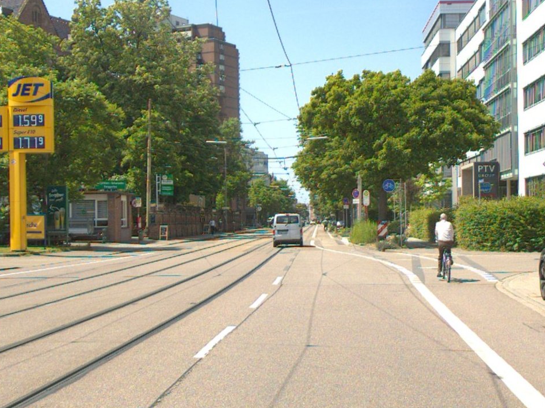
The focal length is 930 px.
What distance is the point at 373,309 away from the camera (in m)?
16.2

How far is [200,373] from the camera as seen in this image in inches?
373

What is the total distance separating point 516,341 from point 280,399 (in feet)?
16.9

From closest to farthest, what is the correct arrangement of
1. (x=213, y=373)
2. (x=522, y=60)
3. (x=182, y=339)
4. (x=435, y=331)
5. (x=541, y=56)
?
(x=213, y=373)
(x=182, y=339)
(x=435, y=331)
(x=541, y=56)
(x=522, y=60)

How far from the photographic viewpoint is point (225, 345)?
37.3 ft

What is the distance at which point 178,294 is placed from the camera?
19.5 metres

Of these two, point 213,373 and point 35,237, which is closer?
point 213,373

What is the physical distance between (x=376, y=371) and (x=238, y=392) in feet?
6.23

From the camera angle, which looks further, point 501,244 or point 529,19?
point 529,19

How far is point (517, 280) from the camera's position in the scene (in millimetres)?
22506

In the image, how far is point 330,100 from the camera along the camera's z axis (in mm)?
49289

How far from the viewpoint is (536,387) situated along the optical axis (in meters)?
8.71

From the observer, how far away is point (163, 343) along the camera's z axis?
11.6 m

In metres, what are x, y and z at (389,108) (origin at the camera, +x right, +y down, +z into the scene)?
(5.87, -4.56, 46.29)

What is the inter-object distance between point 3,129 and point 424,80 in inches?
828

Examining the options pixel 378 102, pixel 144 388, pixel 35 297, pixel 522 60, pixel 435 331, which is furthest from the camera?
pixel 522 60

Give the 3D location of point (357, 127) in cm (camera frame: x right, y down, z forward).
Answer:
(529, -451, 5770)

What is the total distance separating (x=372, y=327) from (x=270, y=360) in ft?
11.1

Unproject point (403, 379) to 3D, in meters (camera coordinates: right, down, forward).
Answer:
(1.30, 1.66, 9.13)

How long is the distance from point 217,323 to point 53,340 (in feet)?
8.85

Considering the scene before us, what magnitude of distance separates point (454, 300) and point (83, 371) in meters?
10.1

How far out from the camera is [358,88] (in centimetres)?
5345

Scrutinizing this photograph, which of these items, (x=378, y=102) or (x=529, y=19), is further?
(x=529, y=19)
